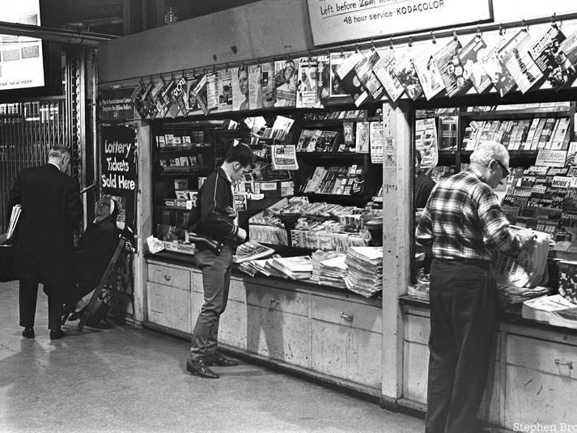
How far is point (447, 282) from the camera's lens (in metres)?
4.09

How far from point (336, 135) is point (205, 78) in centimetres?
153

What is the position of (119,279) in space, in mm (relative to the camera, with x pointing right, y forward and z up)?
(-1687, 7417, -630)

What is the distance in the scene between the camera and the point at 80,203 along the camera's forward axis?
22.6ft

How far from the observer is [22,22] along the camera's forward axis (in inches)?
344

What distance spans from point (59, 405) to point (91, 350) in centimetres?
146

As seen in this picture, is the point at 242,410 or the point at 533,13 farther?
the point at 242,410

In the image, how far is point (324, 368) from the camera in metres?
5.35

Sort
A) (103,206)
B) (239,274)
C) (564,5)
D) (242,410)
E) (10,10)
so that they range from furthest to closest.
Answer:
(10,10) > (103,206) > (239,274) > (242,410) > (564,5)

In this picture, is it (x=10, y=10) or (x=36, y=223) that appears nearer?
(x=36, y=223)

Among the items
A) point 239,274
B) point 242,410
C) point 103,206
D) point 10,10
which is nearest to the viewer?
point 242,410

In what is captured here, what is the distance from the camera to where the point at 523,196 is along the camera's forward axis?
5424mm

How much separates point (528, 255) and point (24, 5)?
22.1 ft

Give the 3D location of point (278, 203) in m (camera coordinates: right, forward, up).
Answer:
(-0.09, 6.59, 0.11)

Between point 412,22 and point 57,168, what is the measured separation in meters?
3.82

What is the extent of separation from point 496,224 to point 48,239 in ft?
14.1

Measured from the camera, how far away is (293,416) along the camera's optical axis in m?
4.75

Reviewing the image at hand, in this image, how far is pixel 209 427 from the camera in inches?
179

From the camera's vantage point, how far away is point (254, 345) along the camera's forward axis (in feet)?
19.4

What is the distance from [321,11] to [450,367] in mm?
2503

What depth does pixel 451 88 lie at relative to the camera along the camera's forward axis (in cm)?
437

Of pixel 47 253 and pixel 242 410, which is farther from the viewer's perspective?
pixel 47 253

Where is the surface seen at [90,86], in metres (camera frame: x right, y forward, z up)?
(-2.52, 9.46, 1.66)
